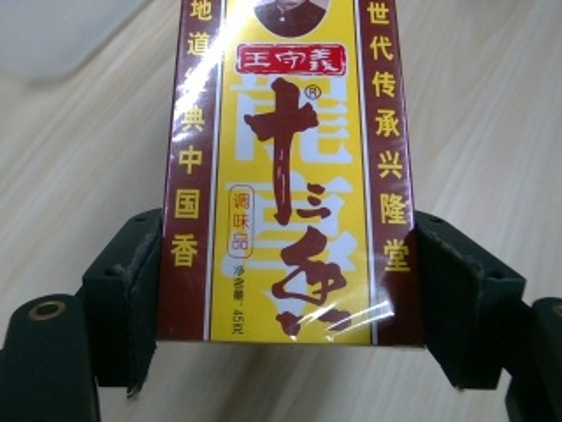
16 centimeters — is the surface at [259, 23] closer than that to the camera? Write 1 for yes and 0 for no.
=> 1
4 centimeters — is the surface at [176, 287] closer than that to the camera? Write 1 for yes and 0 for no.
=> 0
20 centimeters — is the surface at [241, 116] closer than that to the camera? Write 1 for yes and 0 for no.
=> 1
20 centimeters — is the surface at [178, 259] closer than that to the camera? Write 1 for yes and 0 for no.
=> 1
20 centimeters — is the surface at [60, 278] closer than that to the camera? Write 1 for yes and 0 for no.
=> 1
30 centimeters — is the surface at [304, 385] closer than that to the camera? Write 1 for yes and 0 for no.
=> 1
